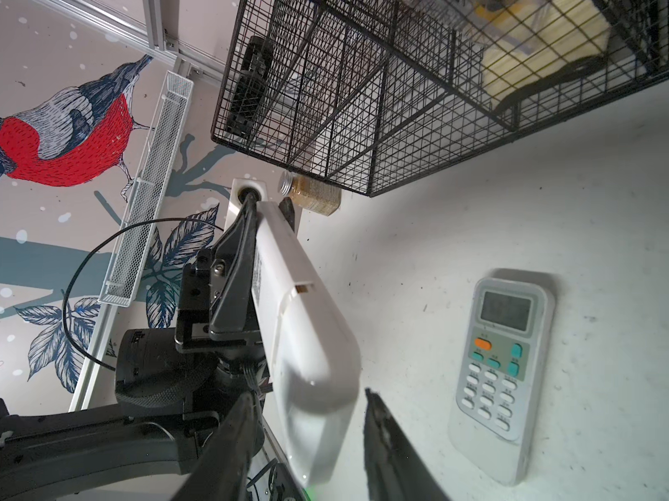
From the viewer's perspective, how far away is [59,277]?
20.59 inches

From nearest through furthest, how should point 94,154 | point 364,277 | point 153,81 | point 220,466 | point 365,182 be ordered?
point 220,466, point 364,277, point 365,182, point 94,154, point 153,81

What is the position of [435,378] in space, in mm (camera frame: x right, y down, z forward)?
(97, 118, 288)

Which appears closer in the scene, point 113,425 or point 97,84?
point 113,425

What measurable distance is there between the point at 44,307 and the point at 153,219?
0.266 meters

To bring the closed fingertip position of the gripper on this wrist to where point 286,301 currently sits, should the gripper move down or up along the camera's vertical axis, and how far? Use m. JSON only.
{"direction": "up", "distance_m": 0.030}

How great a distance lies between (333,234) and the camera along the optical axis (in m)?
0.543

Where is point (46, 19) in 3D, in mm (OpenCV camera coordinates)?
(-598, -449, 521)

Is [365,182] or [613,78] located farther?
[365,182]

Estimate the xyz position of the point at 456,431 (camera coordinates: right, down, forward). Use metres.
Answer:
(0.099, 0.139, 0.244)

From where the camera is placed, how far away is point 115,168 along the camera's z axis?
1.888ft

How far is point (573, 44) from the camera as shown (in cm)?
19.4

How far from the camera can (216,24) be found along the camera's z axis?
0.572 metres

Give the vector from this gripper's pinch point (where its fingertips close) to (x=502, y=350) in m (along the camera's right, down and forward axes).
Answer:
(0.136, 0.022, 0.132)

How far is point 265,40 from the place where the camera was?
11.23 inches

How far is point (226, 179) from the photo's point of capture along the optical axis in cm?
69.2

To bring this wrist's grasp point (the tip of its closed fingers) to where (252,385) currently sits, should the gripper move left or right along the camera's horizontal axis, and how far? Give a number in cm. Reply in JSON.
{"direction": "left", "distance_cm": 6.2}

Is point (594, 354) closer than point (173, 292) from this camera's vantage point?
Yes

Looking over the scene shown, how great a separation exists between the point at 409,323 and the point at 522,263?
13.0 centimetres

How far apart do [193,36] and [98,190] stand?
1.261ft

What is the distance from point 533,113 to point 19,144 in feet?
2.743

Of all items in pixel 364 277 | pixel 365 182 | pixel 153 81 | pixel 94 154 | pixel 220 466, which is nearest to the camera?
pixel 220 466

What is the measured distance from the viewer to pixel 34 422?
226 mm

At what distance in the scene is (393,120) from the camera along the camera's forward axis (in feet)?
1.462

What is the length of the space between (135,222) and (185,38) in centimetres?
41.1

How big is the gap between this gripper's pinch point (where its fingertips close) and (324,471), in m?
0.023

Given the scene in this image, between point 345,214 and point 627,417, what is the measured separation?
0.398 metres
